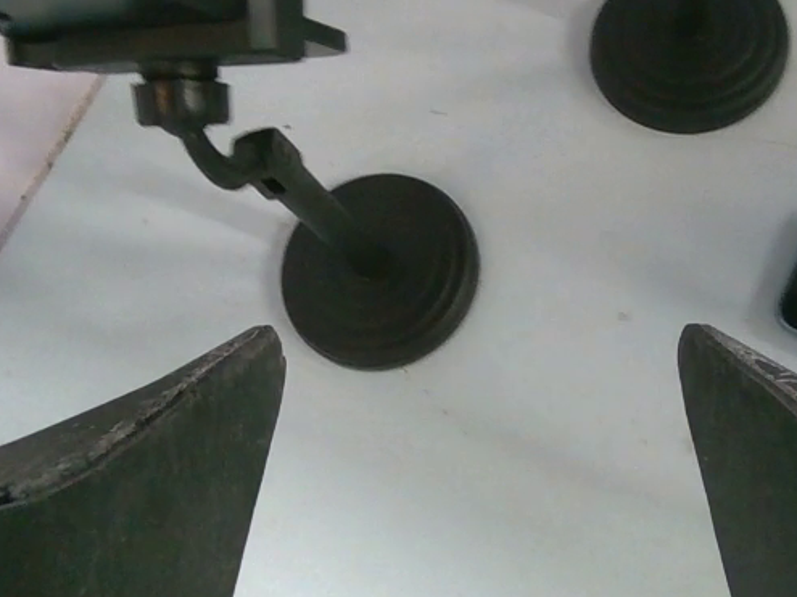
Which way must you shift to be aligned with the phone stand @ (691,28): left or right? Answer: Right.
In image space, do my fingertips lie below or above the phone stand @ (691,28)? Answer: Below.
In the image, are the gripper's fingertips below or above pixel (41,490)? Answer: Above.
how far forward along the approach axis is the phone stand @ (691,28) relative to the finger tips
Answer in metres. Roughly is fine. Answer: 0.26 m.
